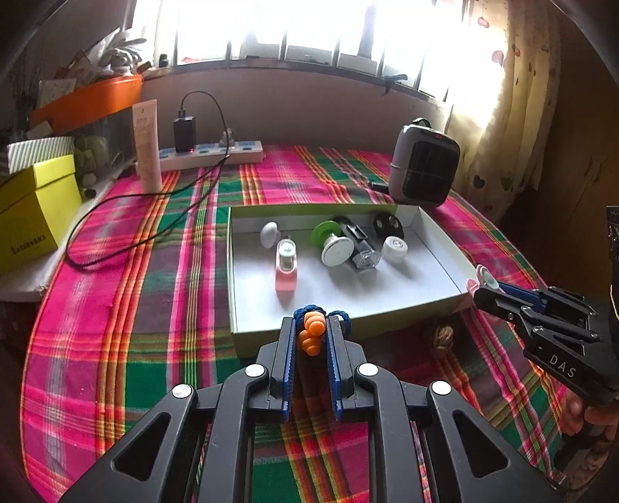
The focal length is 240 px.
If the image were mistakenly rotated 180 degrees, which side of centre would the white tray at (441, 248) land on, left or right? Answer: Left.
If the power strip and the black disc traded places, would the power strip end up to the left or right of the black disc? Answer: Right.
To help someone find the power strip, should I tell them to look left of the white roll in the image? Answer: Yes.
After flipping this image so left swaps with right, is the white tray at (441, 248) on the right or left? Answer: Left.
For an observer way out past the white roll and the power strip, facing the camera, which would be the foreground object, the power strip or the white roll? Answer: The power strip.
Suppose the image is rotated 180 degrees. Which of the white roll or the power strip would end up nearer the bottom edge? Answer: The power strip.
